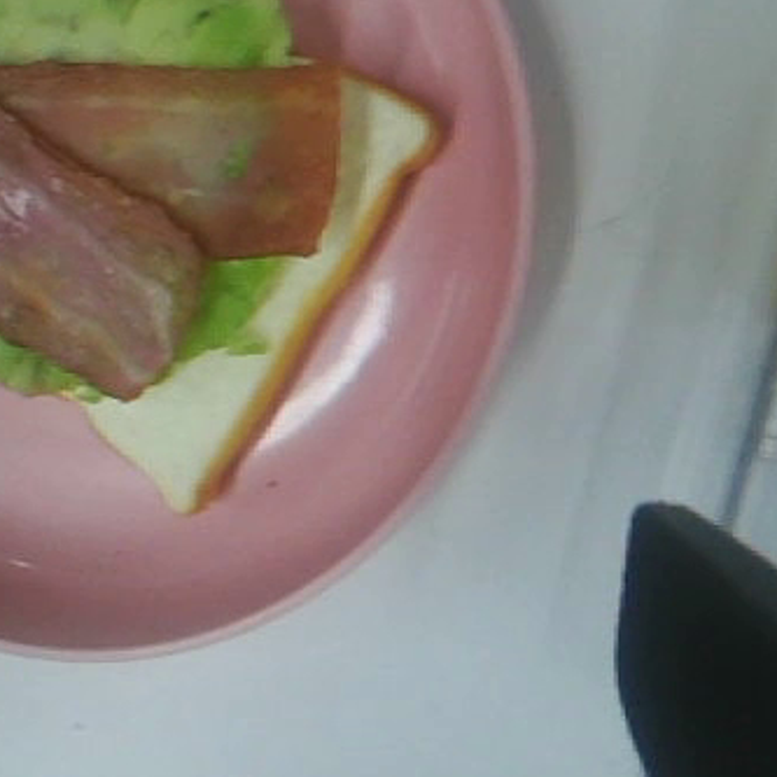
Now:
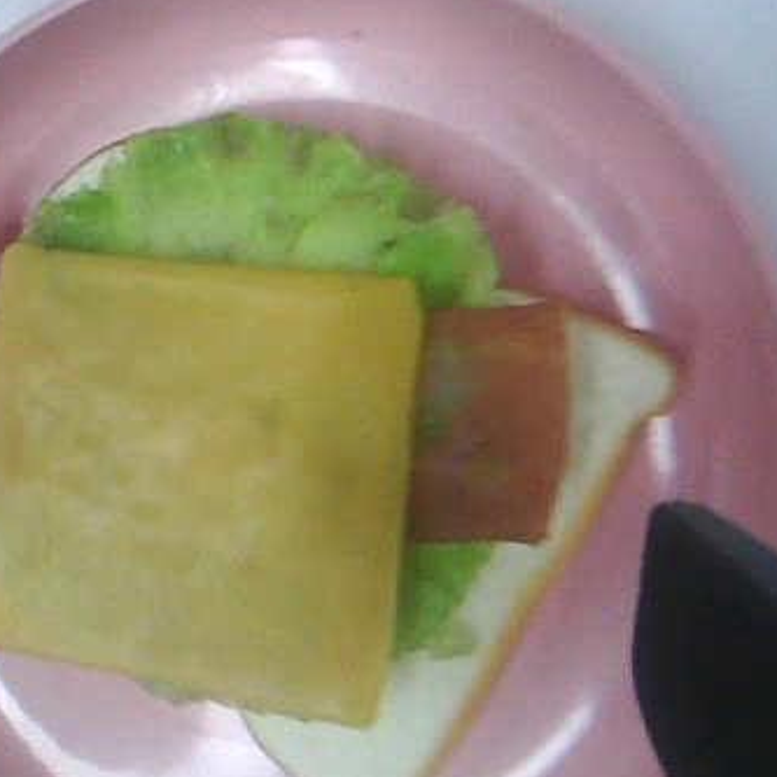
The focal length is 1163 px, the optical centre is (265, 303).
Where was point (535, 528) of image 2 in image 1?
[308, 243]
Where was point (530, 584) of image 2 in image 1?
[314, 296]
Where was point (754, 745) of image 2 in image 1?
on the gripper
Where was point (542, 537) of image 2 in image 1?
[314, 251]
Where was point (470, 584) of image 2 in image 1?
[264, 296]
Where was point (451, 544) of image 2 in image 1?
[244, 261]
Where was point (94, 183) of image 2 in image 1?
out of view
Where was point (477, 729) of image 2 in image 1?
[274, 423]
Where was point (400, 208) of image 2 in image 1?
out of view
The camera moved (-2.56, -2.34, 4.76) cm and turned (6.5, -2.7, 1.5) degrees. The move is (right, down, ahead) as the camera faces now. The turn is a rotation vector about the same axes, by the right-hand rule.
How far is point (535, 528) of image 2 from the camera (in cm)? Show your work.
In image 1: (308, 243)
Lens distortion: small
Corrected for the turn = (308, 243) rotated by (-6.5, 2.7, -1.5) degrees = (363, 373)
Disparity in x = 363 - 535 = -172 px
Pixels from centre = 363 - 265 = 98 px
Depth = (focal length * move right - pixels from centre * move ahead) / disparity = (1163 * (-2.56) - 98 * 4.76) / (-172) = (-2977.28 - 466.48) / (-172) = -3443.76 / (-172) = 20.0 cm
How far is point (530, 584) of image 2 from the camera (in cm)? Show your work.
In image 1: (314, 296)
Lens distortion: small
Corrected for the turn = (314, 296) rotated by (-6.5, 2.7, -1.5) degrees = (371, 427)
Disparity in x = 371 - 530 = -159 px
Pixels from centre = 371 - 265 = 106 px
Depth = (focal length * move right - pixels from centre * move ahead) / disparity = (1163 * (-2.56) - 106 * 4.76) / (-159) = (-2977.28 - 504.56) / (-159) = -3481.84 / (-159) = 21.9 cm
